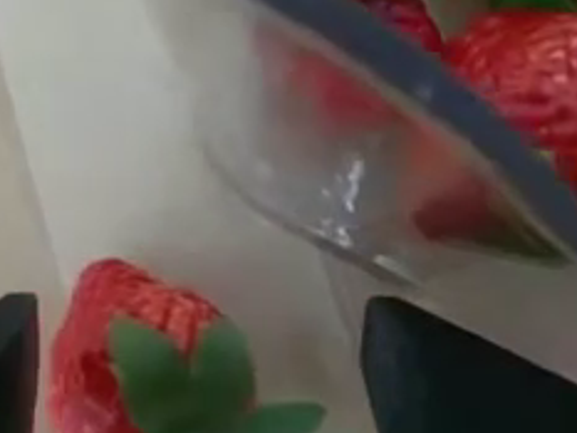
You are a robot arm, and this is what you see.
> For this image, determine the depth of the strawberry seen at column 137, row 384. Tell me briefly.
About 10.4 centimetres.
> How long would a straight line from the strawberry seen at column 137, row 384 to the point at column 132, row 40 be? Answer in a sentence.
The distance is about 6.8 centimetres.
> Work out how far the point at column 132, row 40 is from the camera's viewpoint. Tell me briefly.
Close to 14.3 centimetres.
> What's the camera depth reading for the point at column 424, row 330? Tell me briefly.
Somewhere near 9.7 centimetres.
> Tell which is farther away: the point at column 132, row 256 or the point at column 100, row 337. Tell me briefly.
Looks like the point at column 132, row 256.
> Determine the additional camera distance of the point at column 154, row 189 over the point at column 11, row 350. Answer in a sentence.
It's 5.7 centimetres farther away.
> More than 10 centimetres between the camera and the point at column 310, row 159? (Y/N)
Y
